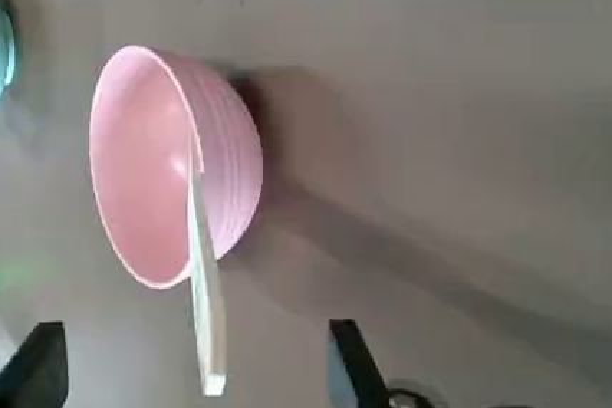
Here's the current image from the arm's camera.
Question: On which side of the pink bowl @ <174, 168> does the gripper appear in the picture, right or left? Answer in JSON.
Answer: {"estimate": "right"}

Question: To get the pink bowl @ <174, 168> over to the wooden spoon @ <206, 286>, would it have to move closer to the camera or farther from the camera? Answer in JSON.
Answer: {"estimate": "closer"}

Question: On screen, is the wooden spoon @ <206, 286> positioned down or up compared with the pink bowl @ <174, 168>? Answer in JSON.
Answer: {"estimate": "down"}

